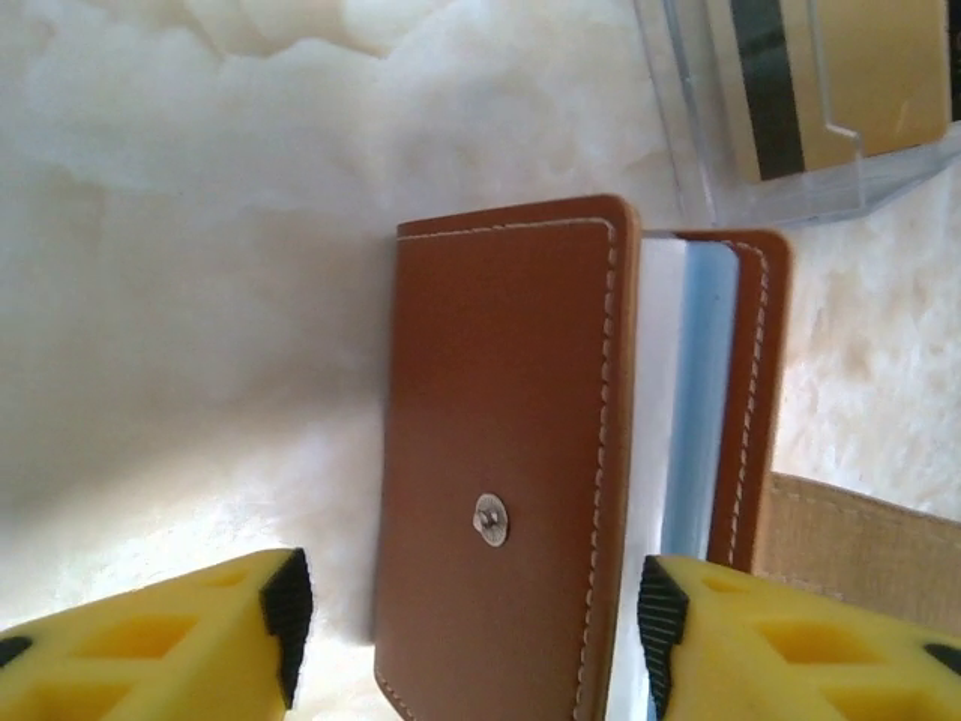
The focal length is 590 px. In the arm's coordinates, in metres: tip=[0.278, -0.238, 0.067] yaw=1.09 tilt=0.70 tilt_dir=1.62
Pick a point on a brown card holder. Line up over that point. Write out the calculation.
Brown card holder: pixel (503, 451)
Going straight down, the gripper lands at: (339, 489)
Error right in the image ≈ 0.011 m
Error up in the image ≈ 0.018 m
Image right, in the arm's axes = (cos(yaw), sin(yaw)) = (cos(1.09), sin(1.09)) = (0.462, 0.887)
Image up, in the arm's axes = (-sin(yaw), cos(yaw)) = (-0.887, 0.462)
Move = error right × image right + error up × image up = 0.011 × (0.462, 0.887) + 0.018 × (-0.887, 0.462) = (-0.011, 0.018) m
Goal = tip + move = (0.278, -0.238) + (-0.011, 0.018) = (0.267, -0.220) m
Length of the move = √((-0.011)² + 0.018²) = 0.021 m
Lined up before moving (within 0.02 m)? 0.021 ≥ 0.02, so no
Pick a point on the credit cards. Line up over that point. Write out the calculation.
Credit cards: pixel (840, 75)
Going straight down, the gripper lands at: (339, 489)
Error right in the image ≈ 0.127 m
Error up in the image ≈ 0.105 m
Image right, in the arm's axes = (cos(yaw), sin(yaw)) = (cos(1.09), sin(1.09)) = (0.462, 0.887)
Image up, in the arm's axes = (-sin(yaw), cos(yaw)) = (-0.887, 0.462)
Move = error right × image right + error up × image up = 0.127 × (0.462, 0.887) + 0.105 × (-0.887, 0.462) = (-0.034, 0.161) m
Goal = tip + move = (0.278, -0.238) + (-0.034, 0.161) = (0.244, -0.077) m
Length of the move = √((-0.034)² + 0.161²) = 0.165 m
Lined up before moving (within 0.02 m)? 0.165 ≥ 0.02, so no
